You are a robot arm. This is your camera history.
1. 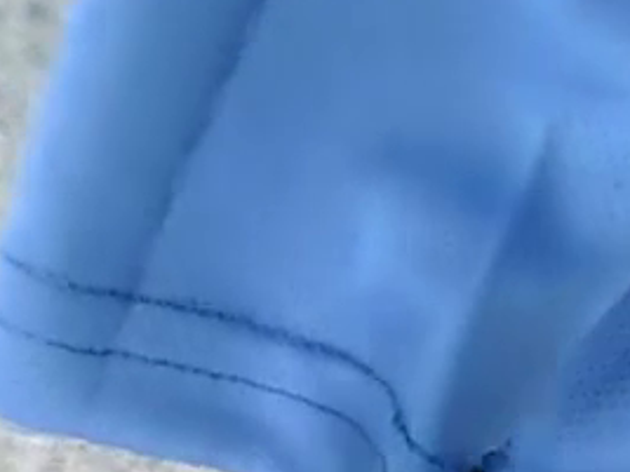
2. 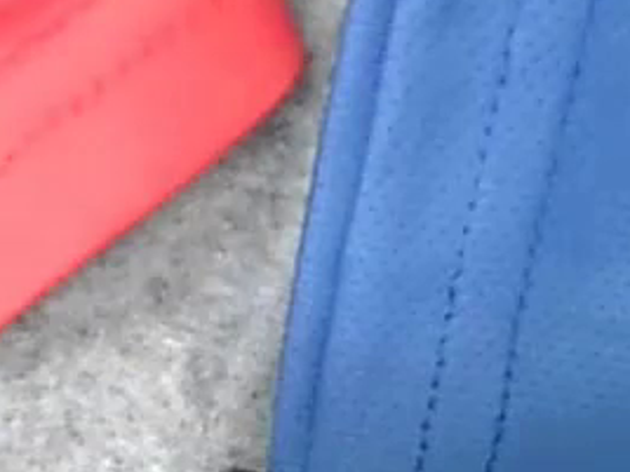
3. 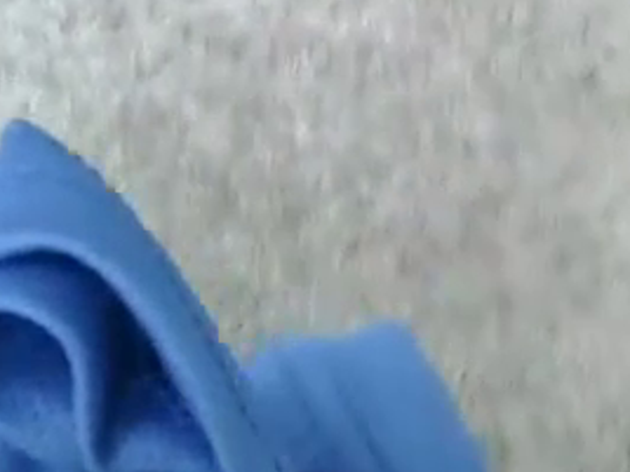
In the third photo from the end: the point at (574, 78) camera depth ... 13.0 cm.
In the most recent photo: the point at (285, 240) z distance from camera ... 22.1 cm.
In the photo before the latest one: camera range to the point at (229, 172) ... 11.9 cm.
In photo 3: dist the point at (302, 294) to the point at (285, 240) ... 1.2 cm.
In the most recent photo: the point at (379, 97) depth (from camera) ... 23.5 cm.
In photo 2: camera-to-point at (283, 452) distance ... 12.0 cm.
